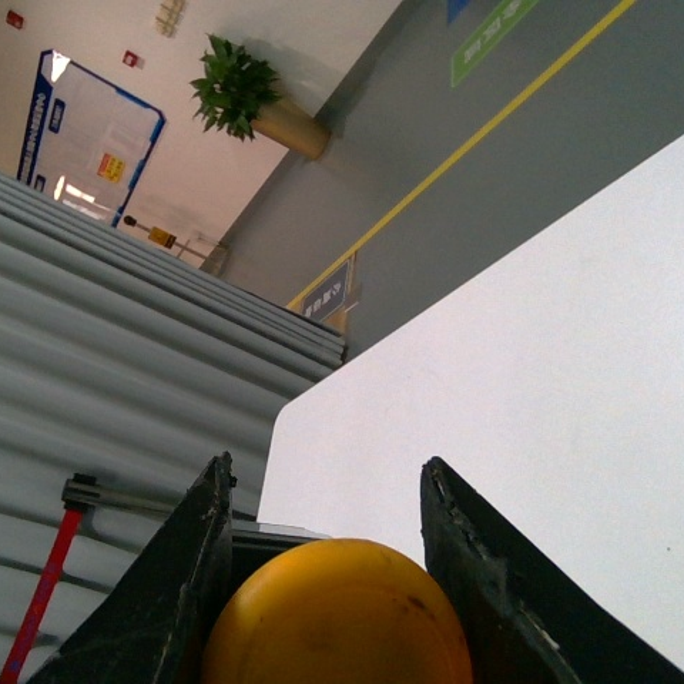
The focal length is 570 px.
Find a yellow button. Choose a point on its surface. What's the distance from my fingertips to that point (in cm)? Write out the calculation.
Where the fingertips would meet: pixel (310, 476), depth ≈ 10.0 cm
Yellow button: pixel (337, 614), depth ≈ 7.1 cm
Ahead = object depth - fingertip depth = 7.1 - 10.0 = -2.9 cm
Right of the fingertips ≈ 0.1 cm
Down from the fingertips ≈ 1.1 cm
Straight-line distance = √(ahead² + right² + down²) = √((-2.9)² + 0.1² + 1.1²) = 3.1 cm
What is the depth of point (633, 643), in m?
0.061
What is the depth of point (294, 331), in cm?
226.5
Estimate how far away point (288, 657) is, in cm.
7.0
